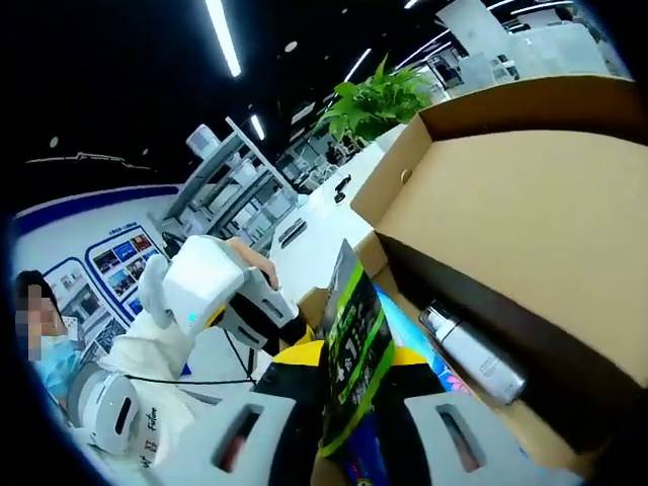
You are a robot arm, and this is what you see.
**Give the depth of the point at column 406, row 178 relative to the camera. In centimeters, please. Tell me briefly.**
About 23.1 centimeters.

**How much distance separates the camera from the point at column 497, row 372? In centimeters, please. Tell me briefly.**
9.6 centimeters or so.

**Tell me if the point at column 432, row 184 is nearer to the camera than 40 centimeters.**
Yes.

**Checking: how far is the point at column 474, row 365 from my camera right now? In centimeters, please. Answer in a sentence.**
The camera is 11.4 centimeters from the point at column 474, row 365.

